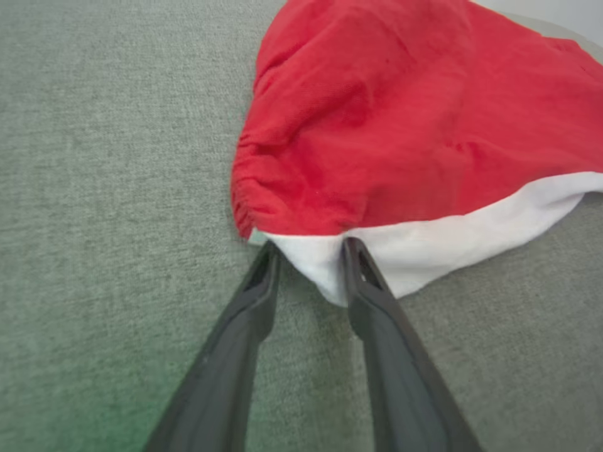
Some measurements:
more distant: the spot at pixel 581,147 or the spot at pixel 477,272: The spot at pixel 581,147
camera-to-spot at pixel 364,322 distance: 7.4 cm
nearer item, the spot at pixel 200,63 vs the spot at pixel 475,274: The spot at pixel 475,274
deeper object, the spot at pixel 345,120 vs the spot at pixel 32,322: The spot at pixel 345,120
